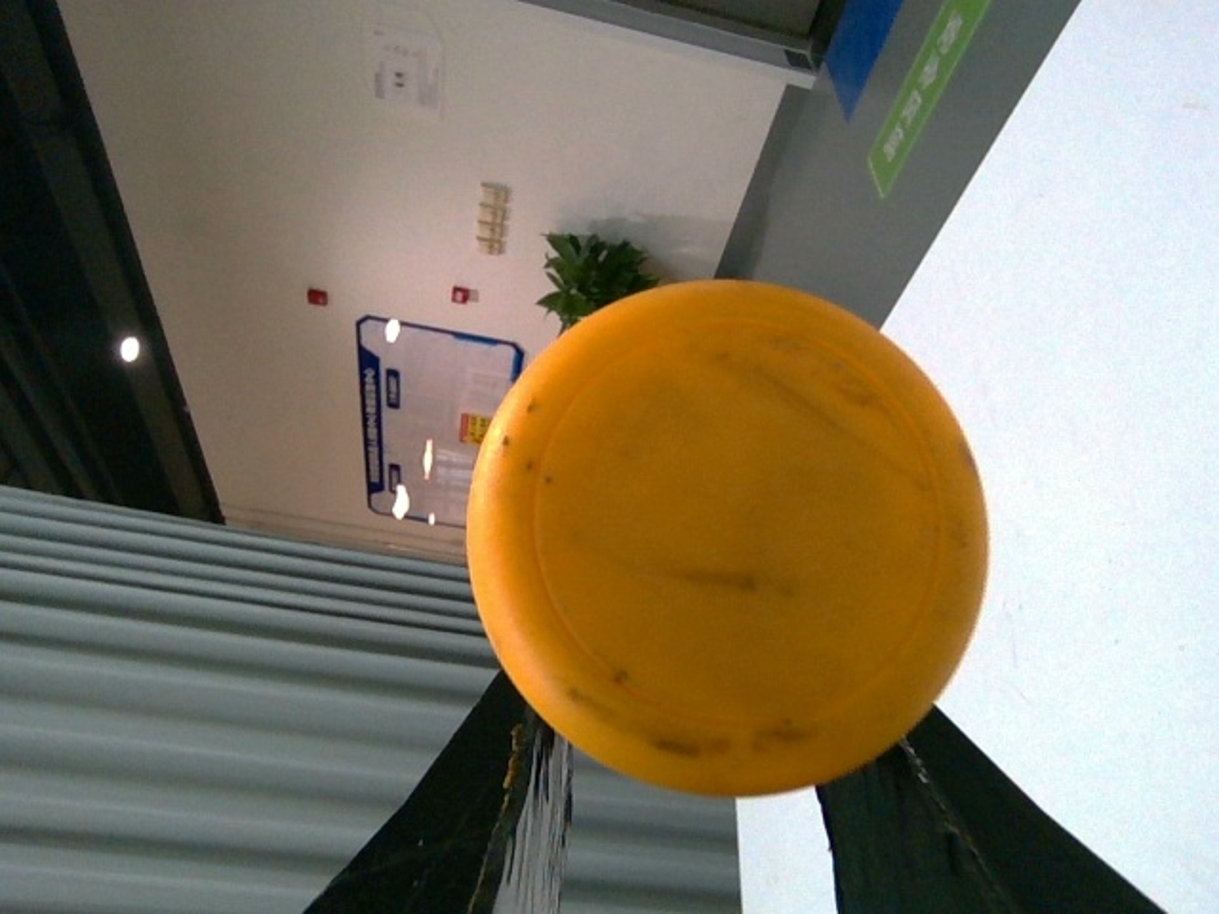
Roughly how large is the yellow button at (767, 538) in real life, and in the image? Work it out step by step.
True size ≈ 4.6 cm
Opposite edges: (467, 538), (987, 538)
Apparent size = 987 - 467 = 520 px
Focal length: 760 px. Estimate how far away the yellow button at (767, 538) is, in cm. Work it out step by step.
Distance = focal length · true size / apparent size = 760 · 4.6 / 520 = 6.7 cm
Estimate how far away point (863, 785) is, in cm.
7.7
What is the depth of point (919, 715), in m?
0.066
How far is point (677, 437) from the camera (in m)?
0.065
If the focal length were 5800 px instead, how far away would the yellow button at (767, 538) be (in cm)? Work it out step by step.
Distance = focal length · true size / apparent size = 5800 · 4.6 / 520 = 51.3 cm
